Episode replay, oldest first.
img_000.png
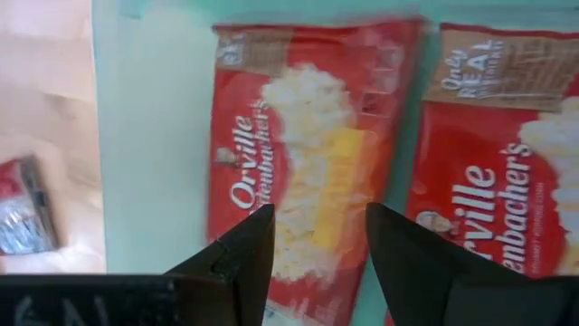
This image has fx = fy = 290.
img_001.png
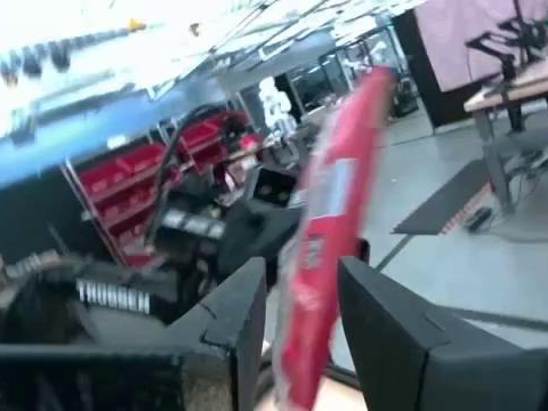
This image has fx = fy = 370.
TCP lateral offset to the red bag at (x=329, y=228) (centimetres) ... right: 2
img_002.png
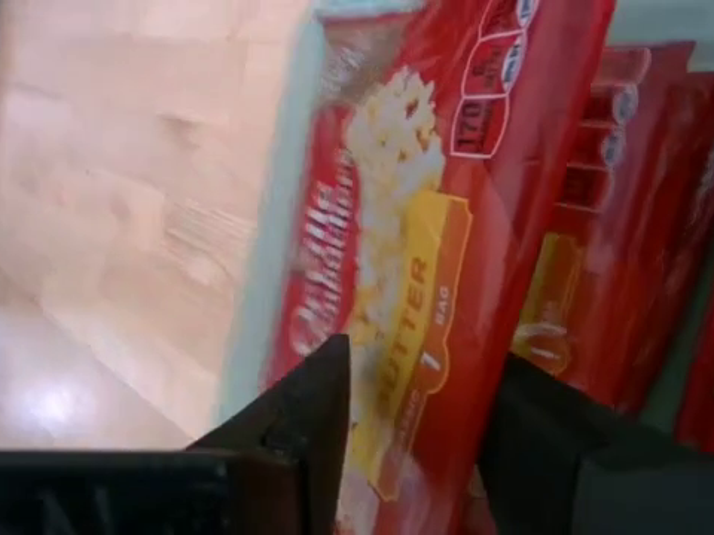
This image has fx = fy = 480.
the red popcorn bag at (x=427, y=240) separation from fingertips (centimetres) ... 3
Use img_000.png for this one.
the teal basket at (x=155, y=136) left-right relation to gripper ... left
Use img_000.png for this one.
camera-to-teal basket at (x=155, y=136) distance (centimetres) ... 21
